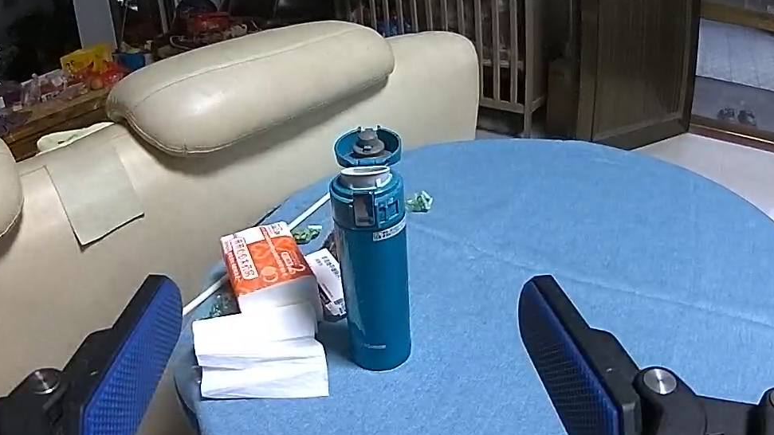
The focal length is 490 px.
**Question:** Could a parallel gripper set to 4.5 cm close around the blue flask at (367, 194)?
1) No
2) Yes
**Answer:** 1) No

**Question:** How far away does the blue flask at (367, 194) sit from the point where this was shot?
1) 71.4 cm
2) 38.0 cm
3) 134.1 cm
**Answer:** 2) 38.0 cm

